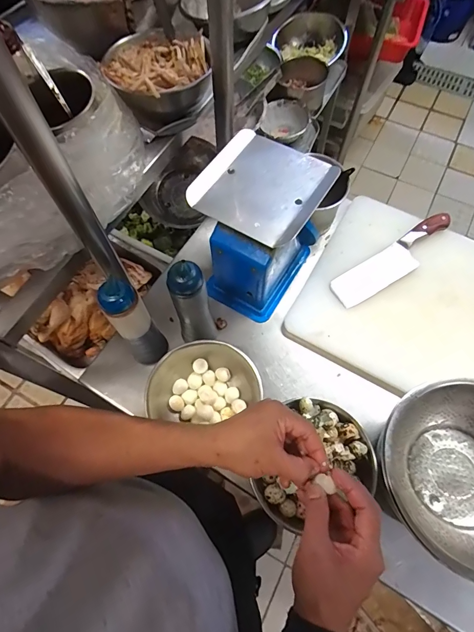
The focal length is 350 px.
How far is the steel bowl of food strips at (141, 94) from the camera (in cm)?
54.7
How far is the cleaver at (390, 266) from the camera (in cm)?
66.1
